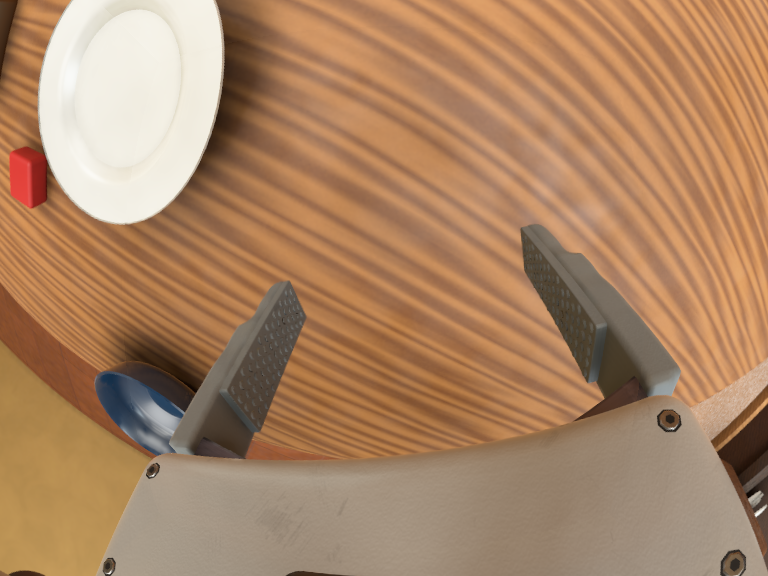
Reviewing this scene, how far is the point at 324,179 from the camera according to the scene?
193mm

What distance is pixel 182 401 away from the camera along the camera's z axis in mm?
258

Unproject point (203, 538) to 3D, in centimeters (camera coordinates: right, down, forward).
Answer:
(-2.9, 4.0, 3.7)

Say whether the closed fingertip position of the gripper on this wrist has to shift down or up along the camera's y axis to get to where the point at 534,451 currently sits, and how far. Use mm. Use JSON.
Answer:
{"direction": "down", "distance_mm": 28}

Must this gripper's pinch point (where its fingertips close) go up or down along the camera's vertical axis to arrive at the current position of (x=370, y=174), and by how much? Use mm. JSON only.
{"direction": "up", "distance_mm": 62}

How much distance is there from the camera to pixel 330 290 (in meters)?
0.233

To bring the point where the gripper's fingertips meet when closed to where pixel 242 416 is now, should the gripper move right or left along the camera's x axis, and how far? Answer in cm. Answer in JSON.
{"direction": "left", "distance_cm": 5.6}

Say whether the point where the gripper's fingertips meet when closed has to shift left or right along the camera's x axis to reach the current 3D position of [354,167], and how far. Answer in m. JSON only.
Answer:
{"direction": "left", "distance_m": 0.027}

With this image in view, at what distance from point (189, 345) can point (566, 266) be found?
0.307m

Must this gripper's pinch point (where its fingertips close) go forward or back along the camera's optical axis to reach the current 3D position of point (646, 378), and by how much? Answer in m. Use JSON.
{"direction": "back", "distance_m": 0.093}

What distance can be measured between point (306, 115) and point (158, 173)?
0.095 m

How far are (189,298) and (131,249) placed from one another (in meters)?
0.069

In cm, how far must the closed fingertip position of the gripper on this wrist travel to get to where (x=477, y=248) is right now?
8.4

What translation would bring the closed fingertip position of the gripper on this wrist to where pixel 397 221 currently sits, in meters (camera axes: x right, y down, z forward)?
(-0.001, -0.036, 0.058)

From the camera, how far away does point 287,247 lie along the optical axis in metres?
0.217

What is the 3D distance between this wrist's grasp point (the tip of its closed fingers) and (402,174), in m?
0.075

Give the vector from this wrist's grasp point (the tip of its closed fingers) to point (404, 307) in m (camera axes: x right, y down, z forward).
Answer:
(0.005, 0.019, 0.090)

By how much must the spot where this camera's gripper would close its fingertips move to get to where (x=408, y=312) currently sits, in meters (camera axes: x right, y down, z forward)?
(0.008, 0.023, 0.092)

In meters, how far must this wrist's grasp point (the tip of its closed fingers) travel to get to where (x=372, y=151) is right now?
0.084

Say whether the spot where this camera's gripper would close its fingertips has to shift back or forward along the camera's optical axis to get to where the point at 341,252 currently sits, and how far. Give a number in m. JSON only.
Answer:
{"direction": "forward", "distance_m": 0.071}
